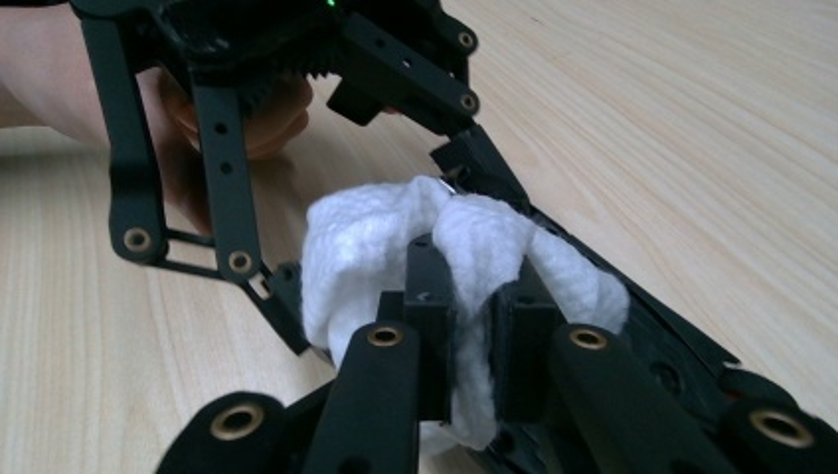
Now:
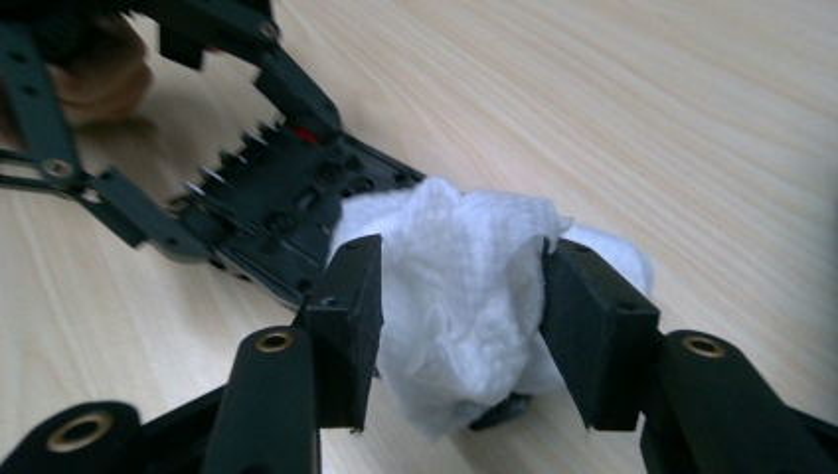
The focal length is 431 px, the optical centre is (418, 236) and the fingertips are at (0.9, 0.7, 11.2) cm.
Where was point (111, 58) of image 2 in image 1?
[282, 107]
